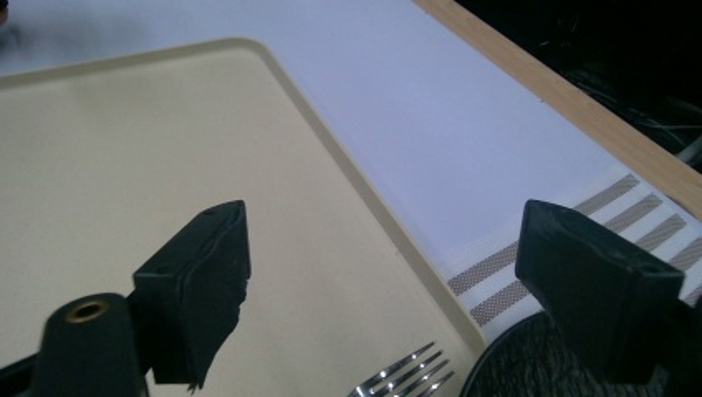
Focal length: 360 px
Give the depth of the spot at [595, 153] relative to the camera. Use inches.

Roughly 13.5 inches.

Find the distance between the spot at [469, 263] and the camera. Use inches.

Roughly 9.8 inches.

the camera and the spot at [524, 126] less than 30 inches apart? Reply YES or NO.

YES.

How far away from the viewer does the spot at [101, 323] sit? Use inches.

Roughly 2.2 inches.

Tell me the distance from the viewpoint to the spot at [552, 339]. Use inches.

Roughly 7.9 inches.

